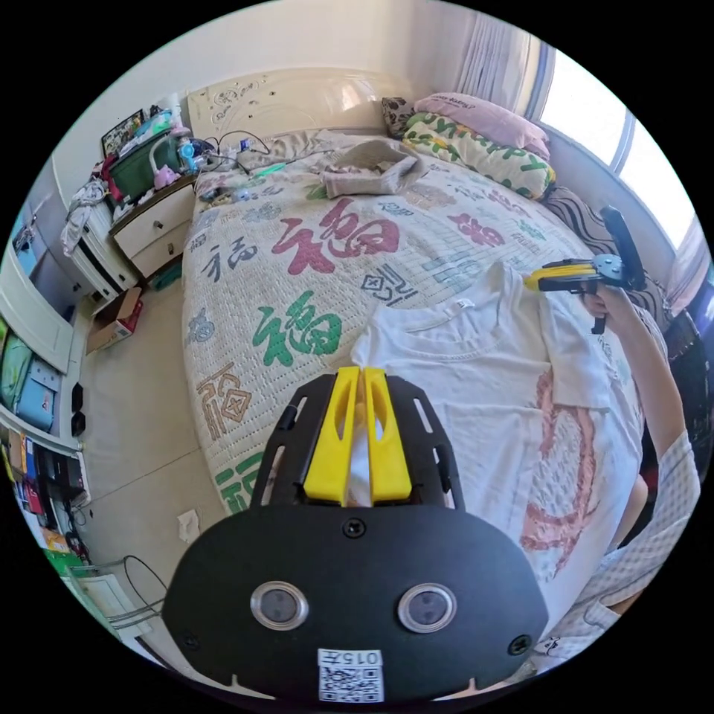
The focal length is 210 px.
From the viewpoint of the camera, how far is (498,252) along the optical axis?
1.161ft

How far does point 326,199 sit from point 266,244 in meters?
0.198

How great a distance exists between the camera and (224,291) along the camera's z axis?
291mm

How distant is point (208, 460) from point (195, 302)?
265 millimetres

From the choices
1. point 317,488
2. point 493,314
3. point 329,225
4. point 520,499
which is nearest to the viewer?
point 317,488

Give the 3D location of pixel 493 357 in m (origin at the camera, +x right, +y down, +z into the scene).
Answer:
(0.175, -0.009, 0.242)

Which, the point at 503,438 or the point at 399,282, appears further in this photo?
the point at 399,282

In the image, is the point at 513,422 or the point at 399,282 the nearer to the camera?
the point at 513,422

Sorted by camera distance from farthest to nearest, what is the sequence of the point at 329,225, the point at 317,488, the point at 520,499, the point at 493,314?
the point at 329,225, the point at 493,314, the point at 520,499, the point at 317,488

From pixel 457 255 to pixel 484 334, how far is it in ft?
0.567

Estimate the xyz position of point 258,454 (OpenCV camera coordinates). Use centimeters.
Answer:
(-10.8, 9.5, 19.4)

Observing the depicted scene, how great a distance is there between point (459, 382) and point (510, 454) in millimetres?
112

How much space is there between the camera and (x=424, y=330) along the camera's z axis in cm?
25.3

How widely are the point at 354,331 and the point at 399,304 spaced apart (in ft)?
0.237

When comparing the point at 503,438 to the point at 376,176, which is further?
the point at 376,176

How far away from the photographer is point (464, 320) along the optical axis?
0.263 m

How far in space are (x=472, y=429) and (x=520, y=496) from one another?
0.116 metres

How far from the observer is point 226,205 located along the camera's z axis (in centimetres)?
41.1

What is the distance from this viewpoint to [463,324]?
0.260m

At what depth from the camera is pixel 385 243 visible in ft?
1.051

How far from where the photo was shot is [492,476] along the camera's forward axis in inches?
7.42

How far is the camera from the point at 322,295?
0.282 metres

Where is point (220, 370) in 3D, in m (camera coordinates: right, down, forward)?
(-0.182, 0.009, 0.237)
